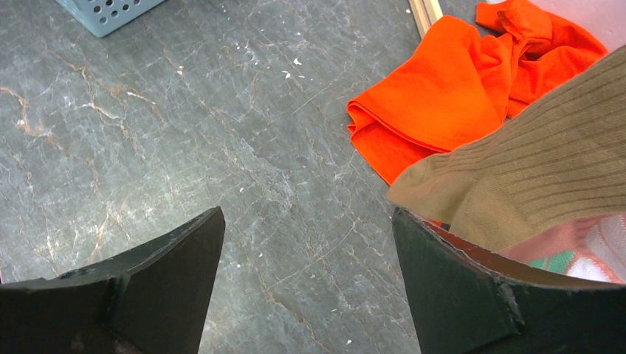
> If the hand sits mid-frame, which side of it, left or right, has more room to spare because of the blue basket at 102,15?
Right.
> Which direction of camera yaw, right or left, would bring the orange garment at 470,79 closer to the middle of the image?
Right.
